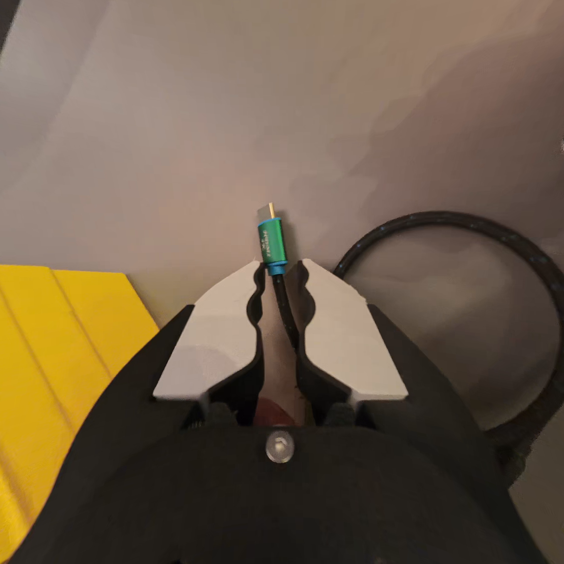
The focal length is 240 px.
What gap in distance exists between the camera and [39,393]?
0.106 meters

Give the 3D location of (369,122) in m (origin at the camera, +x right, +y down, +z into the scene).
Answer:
(0.047, -0.085, 0.127)

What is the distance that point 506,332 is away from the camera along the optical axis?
0.373ft

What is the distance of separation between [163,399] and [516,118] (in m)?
0.177

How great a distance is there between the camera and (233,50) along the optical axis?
15.0 centimetres

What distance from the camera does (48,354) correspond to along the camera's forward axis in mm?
118

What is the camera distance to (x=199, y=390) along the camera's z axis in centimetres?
6.3

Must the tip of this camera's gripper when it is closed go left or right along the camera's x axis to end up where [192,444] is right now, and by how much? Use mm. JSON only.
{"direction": "left", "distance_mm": 19}

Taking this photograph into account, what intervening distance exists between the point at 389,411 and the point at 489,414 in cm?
10.4

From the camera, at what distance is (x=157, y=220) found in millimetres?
183

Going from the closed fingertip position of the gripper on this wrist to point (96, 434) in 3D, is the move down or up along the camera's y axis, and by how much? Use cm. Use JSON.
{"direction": "down", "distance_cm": 4.6}

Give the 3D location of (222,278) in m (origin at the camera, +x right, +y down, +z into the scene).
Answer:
(-0.042, -0.003, 0.167)

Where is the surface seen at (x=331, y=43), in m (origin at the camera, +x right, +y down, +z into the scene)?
(0.027, -0.131, 0.130)

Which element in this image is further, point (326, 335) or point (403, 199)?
point (403, 199)

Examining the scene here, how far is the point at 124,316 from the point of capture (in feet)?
0.552

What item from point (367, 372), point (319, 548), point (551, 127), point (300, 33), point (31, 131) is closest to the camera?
point (319, 548)

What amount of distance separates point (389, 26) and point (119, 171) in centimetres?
20.4

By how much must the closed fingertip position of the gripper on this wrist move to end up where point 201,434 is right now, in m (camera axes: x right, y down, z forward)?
(-0.017, 0.043, -0.092)

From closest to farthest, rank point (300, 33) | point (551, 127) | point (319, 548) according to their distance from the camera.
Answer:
point (319, 548)
point (551, 127)
point (300, 33)

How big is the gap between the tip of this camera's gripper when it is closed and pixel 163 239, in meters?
0.102

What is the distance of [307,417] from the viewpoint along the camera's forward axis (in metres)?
0.152

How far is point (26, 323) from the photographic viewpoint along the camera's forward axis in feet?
0.391

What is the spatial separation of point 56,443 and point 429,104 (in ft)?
0.753

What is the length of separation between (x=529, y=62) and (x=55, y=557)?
0.209m

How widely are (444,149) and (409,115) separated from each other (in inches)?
0.98

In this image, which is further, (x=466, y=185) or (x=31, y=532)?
(x=466, y=185)
